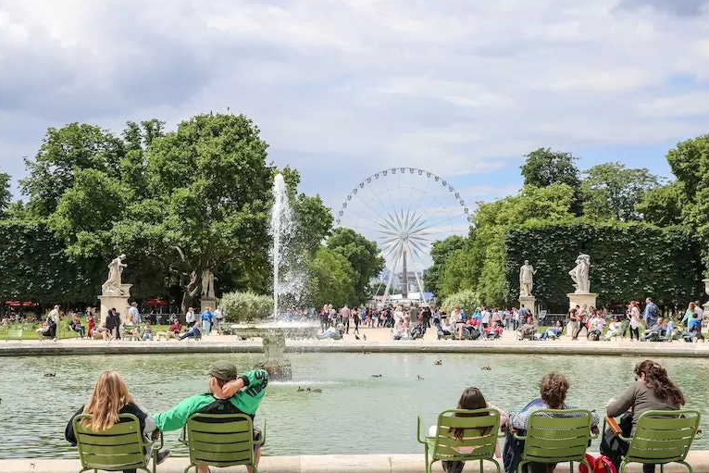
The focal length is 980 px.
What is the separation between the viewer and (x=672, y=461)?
22.8 ft

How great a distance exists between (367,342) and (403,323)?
315cm

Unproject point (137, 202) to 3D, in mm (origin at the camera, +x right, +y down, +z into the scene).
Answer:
(-9287, -1466, 42101)

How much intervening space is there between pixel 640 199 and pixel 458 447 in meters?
62.0

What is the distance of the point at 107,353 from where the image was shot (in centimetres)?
2369

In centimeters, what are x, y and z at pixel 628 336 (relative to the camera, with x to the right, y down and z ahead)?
(900, 328, 3234)

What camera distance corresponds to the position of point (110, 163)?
48.1 metres

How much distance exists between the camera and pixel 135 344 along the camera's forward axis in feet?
80.2

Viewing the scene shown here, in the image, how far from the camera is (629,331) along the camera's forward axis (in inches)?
1216

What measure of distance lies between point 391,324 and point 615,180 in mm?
27351

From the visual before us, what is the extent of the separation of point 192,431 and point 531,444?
232 cm

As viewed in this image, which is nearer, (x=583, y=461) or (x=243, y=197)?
(x=583, y=461)

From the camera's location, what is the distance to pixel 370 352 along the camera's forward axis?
25.1 meters

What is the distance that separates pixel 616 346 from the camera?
23.8 meters

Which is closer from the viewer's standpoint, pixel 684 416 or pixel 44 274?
pixel 684 416

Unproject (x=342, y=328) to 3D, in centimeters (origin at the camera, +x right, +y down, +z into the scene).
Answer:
(-42, 332, 3577)

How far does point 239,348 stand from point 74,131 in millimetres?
26621

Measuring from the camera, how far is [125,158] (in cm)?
4479

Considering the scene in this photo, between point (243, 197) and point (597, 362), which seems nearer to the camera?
point (597, 362)

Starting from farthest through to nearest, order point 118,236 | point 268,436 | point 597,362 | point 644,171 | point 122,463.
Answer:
1. point 644,171
2. point 118,236
3. point 597,362
4. point 268,436
5. point 122,463

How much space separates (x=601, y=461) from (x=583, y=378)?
35.1 ft

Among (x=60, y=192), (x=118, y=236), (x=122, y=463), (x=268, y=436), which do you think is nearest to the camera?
(x=122, y=463)

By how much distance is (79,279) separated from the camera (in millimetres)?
43048
